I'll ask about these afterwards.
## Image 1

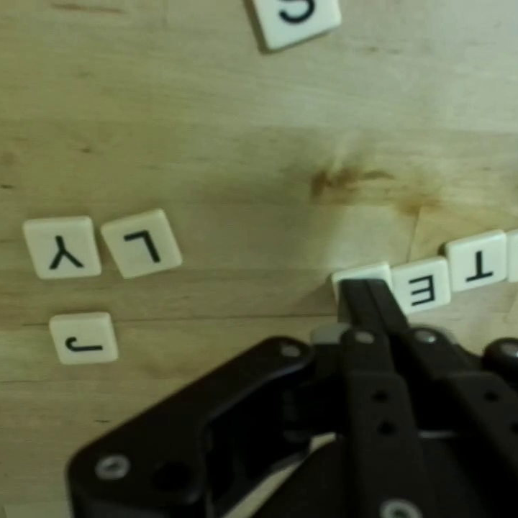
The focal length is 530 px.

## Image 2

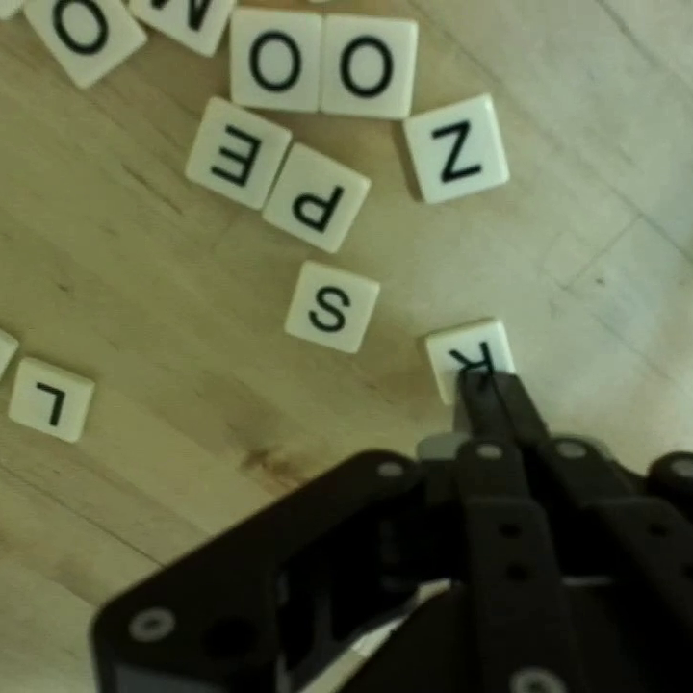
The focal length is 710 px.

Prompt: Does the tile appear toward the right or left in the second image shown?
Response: right

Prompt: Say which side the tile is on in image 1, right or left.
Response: left

